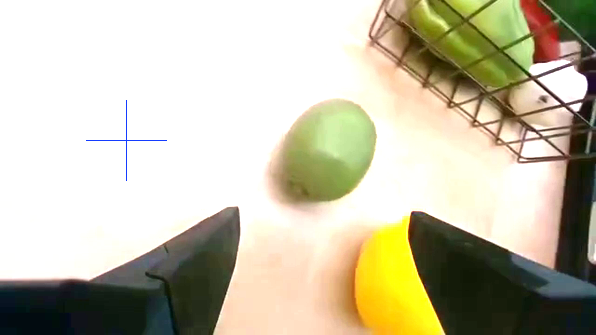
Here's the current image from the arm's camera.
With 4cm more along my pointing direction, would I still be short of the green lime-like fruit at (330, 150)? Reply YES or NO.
YES
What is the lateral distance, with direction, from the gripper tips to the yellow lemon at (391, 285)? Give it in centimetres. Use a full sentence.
Measured left/right from the fingertips, the yellow lemon at (391, 285) sits 3.8cm to the right.
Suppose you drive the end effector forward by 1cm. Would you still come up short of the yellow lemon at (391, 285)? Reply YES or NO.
YES
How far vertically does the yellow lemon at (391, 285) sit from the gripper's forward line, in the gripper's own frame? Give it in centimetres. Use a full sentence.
From the hand camera's perspective, the yellow lemon at (391, 285) is offset from the gripper centerline by 5.7cm down.
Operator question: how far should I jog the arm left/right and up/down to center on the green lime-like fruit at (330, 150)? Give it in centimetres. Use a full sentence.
The end effector points straight at the green lime-like fruit at (330, 150) after shifting 0.5cm to the right and 0.9cm up.
